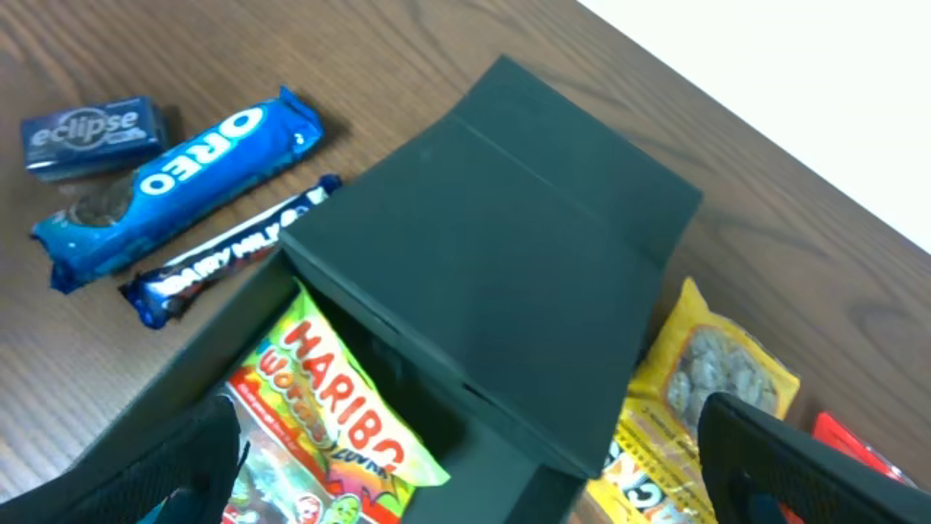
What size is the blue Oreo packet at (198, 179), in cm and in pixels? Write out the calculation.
Real size ≈ 17.4 cm
Opposite edges: (52, 261), (315, 114)
Size in pixels = sqrt((315 - 52)^2 + (261 - 114)^2) = 301 px
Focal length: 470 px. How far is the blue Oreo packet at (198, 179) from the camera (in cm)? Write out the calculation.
Depth = focal length * real size / size in pixels = 470 * 17.4 / 301 = 27.2 cm
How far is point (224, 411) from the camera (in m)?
0.093
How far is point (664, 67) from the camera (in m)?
0.415
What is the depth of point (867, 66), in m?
0.351
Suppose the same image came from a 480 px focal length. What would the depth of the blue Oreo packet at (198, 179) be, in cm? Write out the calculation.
Depth = focal length * real size / size in pixels = 480 * 17.4 / 301 = 27.7 cm
